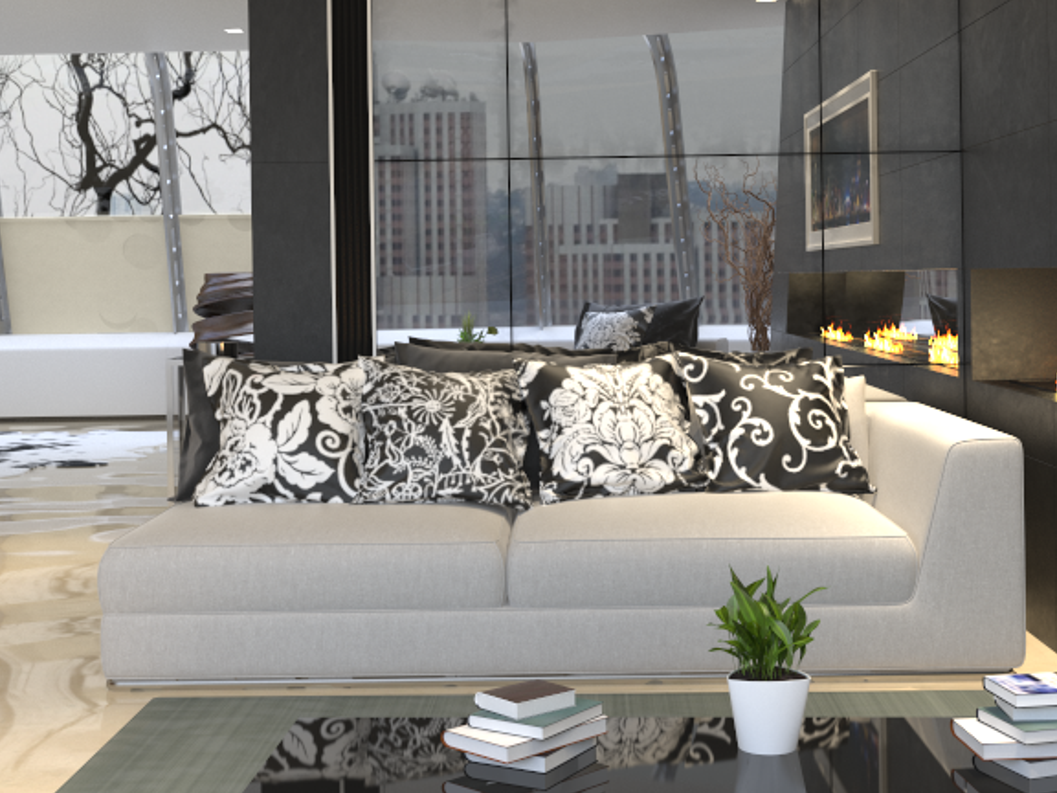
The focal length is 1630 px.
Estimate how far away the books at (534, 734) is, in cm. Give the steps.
Opposite edges: (443, 740), (604, 713)
Real span ≈ 32.8 cm
Span in the image = √((604 - 443)² + (740 - 713)²) = 163 px
Distance = focal length × real span / span in the image = 1630 × 32.8 / 163 = 328.0 cm
